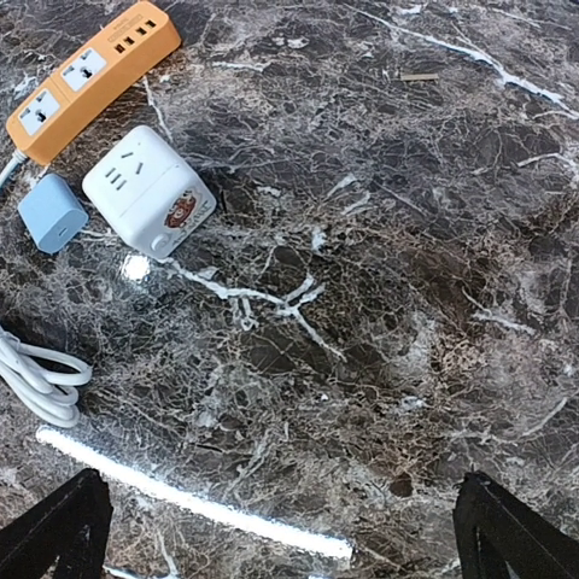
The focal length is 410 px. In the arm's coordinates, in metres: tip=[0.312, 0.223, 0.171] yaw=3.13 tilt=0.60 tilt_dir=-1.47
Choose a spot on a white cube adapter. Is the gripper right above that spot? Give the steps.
White cube adapter: pixel (145, 189)
Where the gripper would land: (305, 412)
Gap right in the image ≈ -0.086 m
Gap up in the image ≈ 0.127 m
Image right, in the arm's axes = (cos(yaw), sin(yaw)) = (cos(3.13), sin(3.13)) = (-1.000, 0.012)
Image up, in the arm's axes = (-sin(yaw), cos(yaw)) = (-0.012, -1.000)
Move = gap right × image right + gap up × image up = -0.086 × (-1.000, 0.012) + 0.127 × (-0.012, -1.000) = (0.084, -0.128) m
Target = tip + move = (0.312, 0.223) + (0.084, -0.128) = (0.396, 0.095) m
Distance to move = √(0.084² + (-0.128)²) = 0.153 m
Lined up (within 0.02 m)? 0.153 ≥ 0.02, so no
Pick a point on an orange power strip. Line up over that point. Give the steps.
Orange power strip: pixel (140, 36)
Where the gripper would land: (305, 412)
Gap right in the image ≈ -0.122 m
Gap up in the image ≈ 0.275 m
Image right, in the arm's axes = (cos(yaw), sin(yaw)) = (cos(3.13), sin(3.13)) = (-1.000, 0.012)
Image up, in the arm's axes = (-sin(yaw), cos(yaw)) = (-0.012, -1.000)
Move = gap right × image right + gap up × image up = -0.122 × (-1.000, 0.012) + 0.275 × (-0.012, -1.000) = (0.119, -0.276) m
Target = tip + move = (0.312, 0.223) + (0.119, -0.276) = (0.431, -0.053) m
Distance to move = √(0.119² + (-0.276)²) = 0.301 m
Lined up before moving (within 0.02 m)? 0.301 ≥ 0.02, so no
